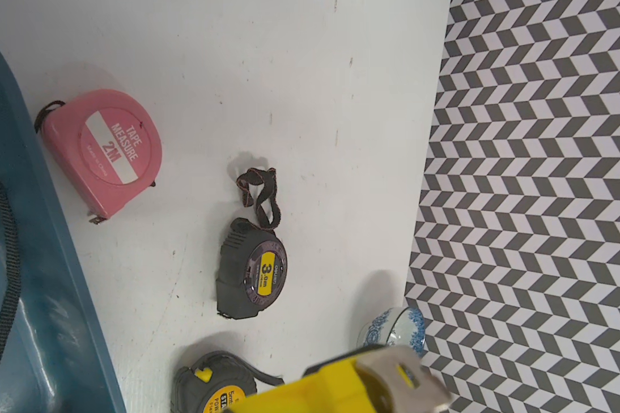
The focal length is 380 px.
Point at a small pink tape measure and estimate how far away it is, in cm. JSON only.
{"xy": [98, 132], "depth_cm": 23.1}
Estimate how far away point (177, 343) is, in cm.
32.2
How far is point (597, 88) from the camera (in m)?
0.516
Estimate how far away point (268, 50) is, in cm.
35.1
